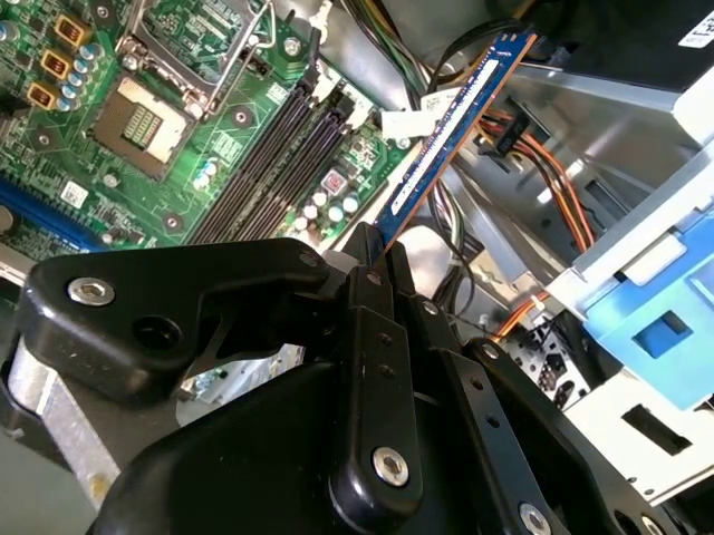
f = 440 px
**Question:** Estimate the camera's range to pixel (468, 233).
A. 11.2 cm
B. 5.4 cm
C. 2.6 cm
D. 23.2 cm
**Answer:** D. 23.2 cm

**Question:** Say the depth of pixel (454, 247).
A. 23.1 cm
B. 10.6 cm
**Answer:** A. 23.1 cm

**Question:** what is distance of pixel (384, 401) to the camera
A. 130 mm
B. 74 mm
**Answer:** B. 74 mm

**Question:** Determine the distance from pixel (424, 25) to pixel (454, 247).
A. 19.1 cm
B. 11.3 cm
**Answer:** B. 11.3 cm

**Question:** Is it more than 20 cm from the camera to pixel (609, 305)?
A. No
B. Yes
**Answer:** A. No

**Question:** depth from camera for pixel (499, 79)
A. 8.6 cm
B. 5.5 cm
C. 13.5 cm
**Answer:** C. 13.5 cm

